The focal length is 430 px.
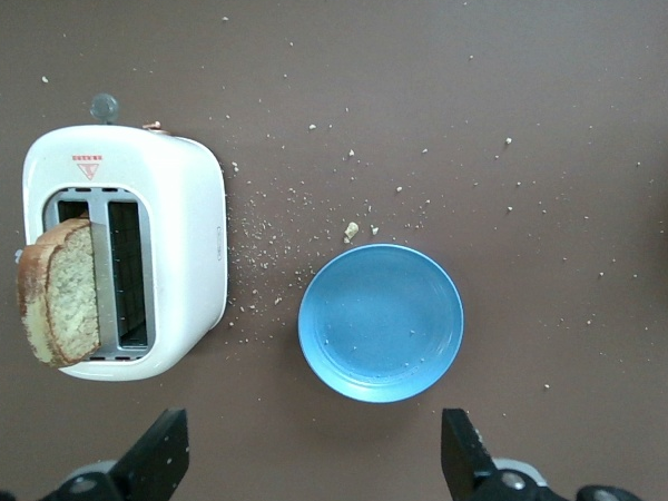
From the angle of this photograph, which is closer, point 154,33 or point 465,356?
point 154,33

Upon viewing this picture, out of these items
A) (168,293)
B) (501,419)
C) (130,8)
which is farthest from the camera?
(501,419)

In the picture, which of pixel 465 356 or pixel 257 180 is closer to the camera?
pixel 257 180

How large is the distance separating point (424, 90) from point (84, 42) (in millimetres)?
389

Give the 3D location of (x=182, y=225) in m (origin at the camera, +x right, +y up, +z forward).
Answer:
(-0.132, 0.022, 0.379)

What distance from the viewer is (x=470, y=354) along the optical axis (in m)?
0.546

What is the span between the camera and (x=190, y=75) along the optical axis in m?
0.495

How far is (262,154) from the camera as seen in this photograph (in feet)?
1.667

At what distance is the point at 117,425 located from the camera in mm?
561

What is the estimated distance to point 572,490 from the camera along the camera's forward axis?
1.889ft

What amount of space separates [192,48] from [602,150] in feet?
1.621

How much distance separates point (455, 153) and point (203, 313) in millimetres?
336

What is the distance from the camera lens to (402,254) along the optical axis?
0.507m

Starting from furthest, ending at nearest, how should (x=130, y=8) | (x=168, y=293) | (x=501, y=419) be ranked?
1. (x=501, y=419)
2. (x=130, y=8)
3. (x=168, y=293)

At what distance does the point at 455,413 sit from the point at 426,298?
39.0 centimetres

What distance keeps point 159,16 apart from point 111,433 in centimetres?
51.7

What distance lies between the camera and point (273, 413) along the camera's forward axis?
0.559 metres

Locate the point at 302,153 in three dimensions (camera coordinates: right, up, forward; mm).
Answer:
(-37, 114, 508)

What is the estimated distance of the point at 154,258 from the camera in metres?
0.362

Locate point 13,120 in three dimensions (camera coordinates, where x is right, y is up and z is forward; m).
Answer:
(-0.368, 0.149, 0.502)

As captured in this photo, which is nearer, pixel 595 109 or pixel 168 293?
pixel 168 293

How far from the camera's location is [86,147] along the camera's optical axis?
348 mm

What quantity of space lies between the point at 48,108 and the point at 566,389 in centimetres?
72.1
